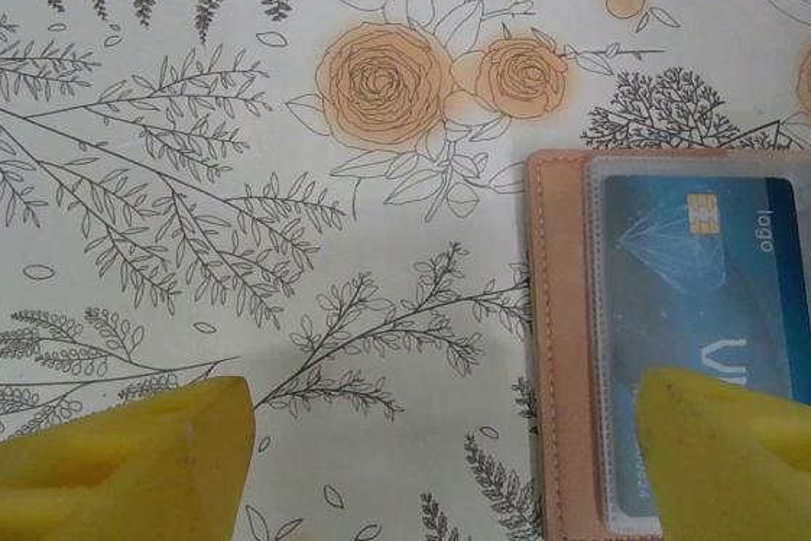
On the wrist camera, does the arm need to shift up or down to be pointed dead at the flowered table cloth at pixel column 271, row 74?
up

How much space is there between your fingertips and the thin blue credit card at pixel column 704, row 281? (Unit: mm)
92

Align with the flowered table cloth: left or right?
left

Along the gripper's pointing direction, how far is the fingertip plane from the flowered table cloth? (Unit: mm)
95

